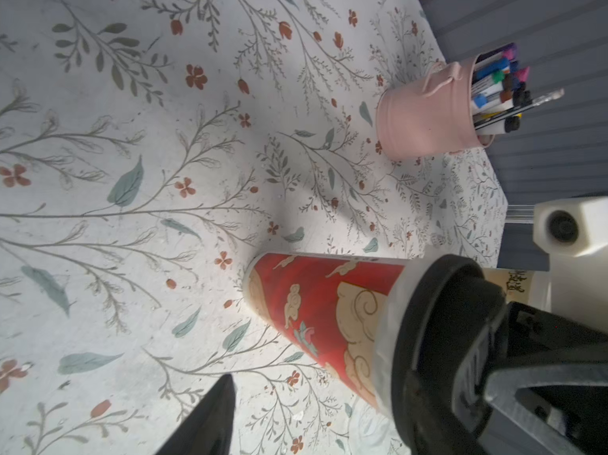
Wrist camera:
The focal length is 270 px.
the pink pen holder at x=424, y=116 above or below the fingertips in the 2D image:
Above.
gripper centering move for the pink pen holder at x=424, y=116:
12.3cm to the right, 6.4cm up.
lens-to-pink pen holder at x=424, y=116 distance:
30.6cm.
